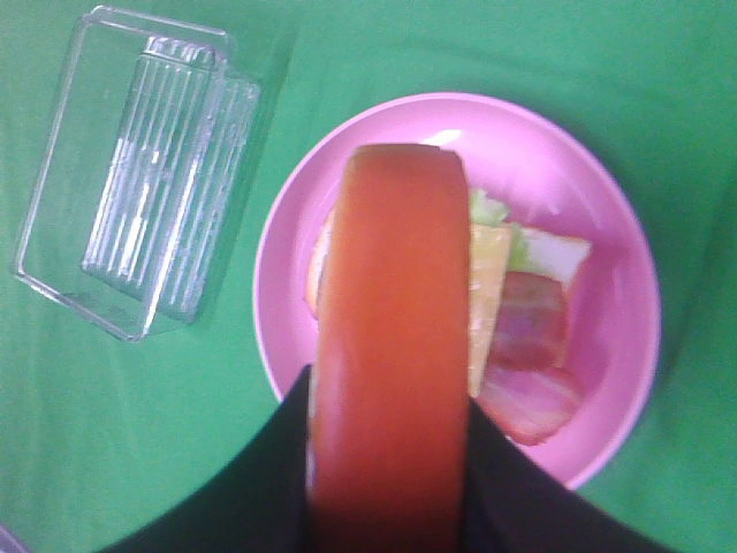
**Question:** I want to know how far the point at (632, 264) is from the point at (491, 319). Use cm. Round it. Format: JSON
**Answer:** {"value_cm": 7}

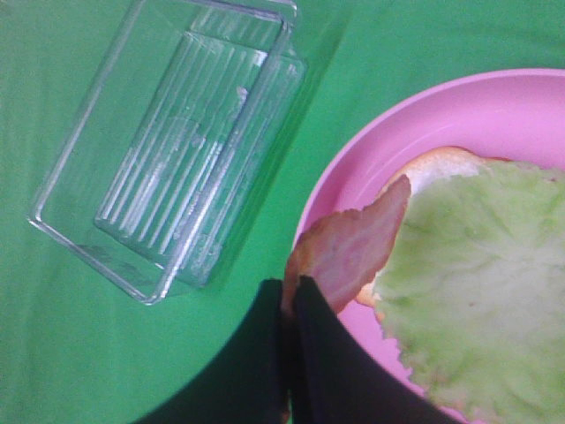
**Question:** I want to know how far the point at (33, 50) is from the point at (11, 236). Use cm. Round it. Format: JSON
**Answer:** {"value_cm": 18}

